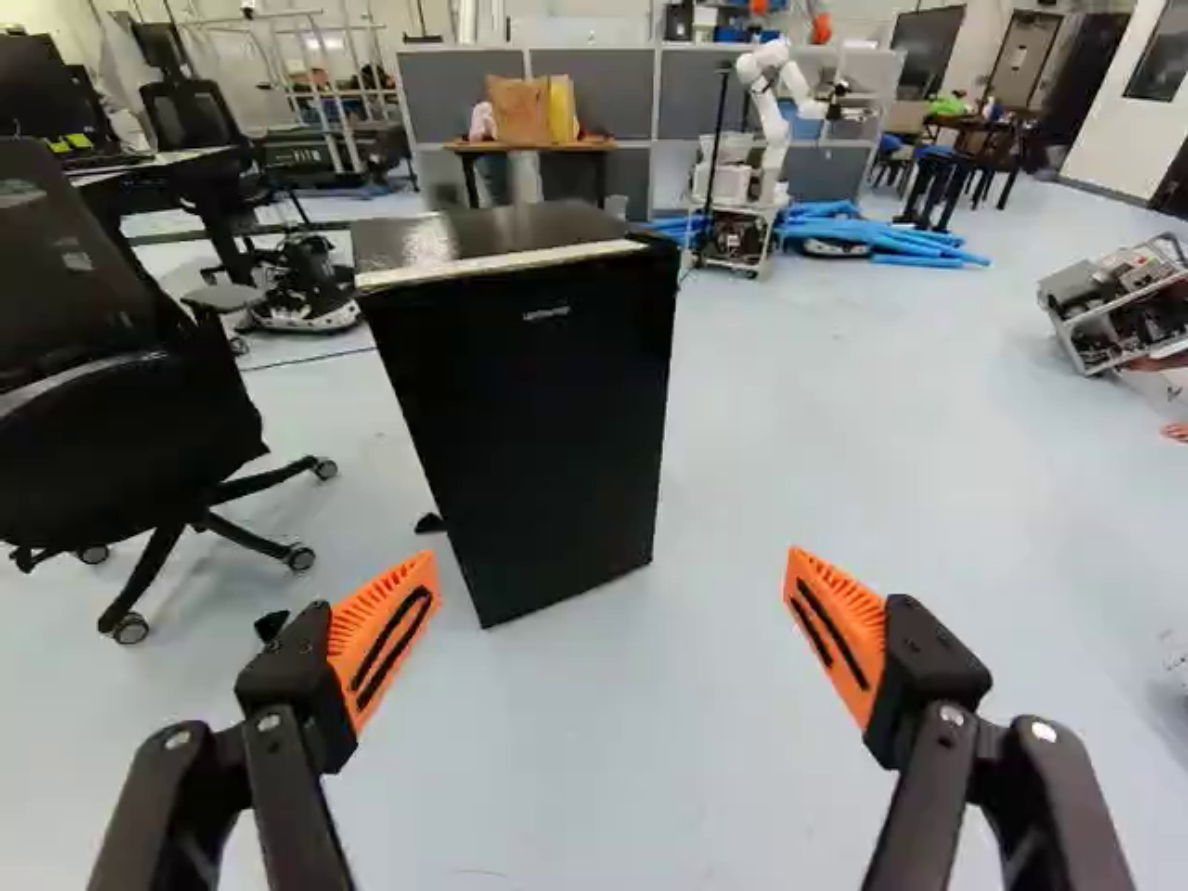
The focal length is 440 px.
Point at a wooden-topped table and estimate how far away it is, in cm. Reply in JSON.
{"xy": [559, 147], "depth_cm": 253.0}
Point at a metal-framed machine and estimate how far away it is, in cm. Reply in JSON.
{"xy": [1114, 299], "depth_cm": 176.9}
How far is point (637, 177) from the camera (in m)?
3.10
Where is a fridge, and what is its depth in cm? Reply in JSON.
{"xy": [529, 398], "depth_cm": 70.1}
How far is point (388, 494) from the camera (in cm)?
137.1
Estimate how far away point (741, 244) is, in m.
2.80
